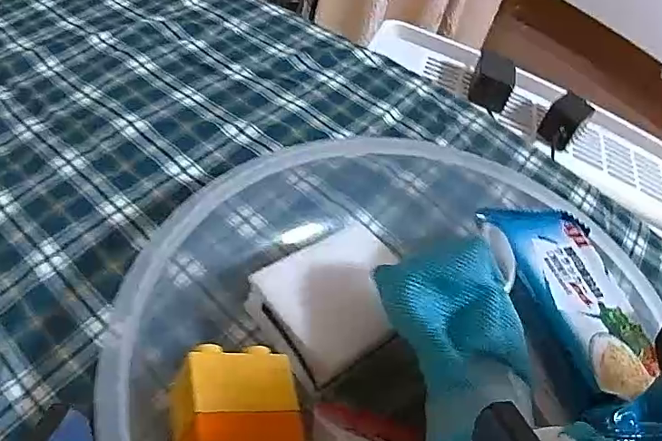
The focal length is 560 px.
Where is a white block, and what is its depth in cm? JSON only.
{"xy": [328, 296], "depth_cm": 18.7}
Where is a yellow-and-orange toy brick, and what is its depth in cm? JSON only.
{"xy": [237, 418], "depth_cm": 14.9}
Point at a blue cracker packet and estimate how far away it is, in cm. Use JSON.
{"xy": [582, 309], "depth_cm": 17.2}
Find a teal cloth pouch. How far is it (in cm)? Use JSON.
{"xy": [455, 346], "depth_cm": 15.7}
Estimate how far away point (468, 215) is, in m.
0.256
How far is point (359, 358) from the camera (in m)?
0.176
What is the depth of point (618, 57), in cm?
207.2
